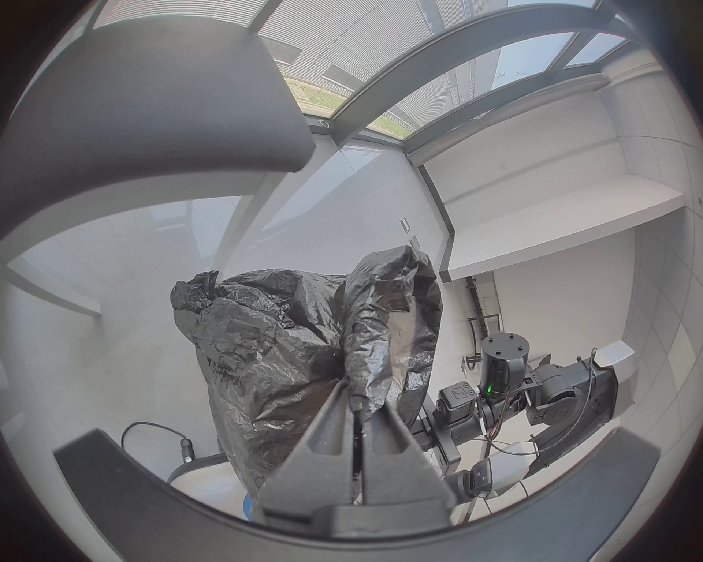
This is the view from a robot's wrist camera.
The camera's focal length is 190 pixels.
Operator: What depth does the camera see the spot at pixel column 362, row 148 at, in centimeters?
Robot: 125 cm.
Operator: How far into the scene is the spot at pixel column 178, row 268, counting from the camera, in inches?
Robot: 15 in, roughly.
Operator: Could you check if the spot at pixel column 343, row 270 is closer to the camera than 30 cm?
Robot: No.
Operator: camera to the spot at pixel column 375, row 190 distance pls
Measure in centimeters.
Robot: Looks like 120 cm.
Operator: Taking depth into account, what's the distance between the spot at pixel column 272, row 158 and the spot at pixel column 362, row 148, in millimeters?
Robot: Roughly 1453 mm in a straight line.
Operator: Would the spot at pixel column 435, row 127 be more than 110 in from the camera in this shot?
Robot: No.
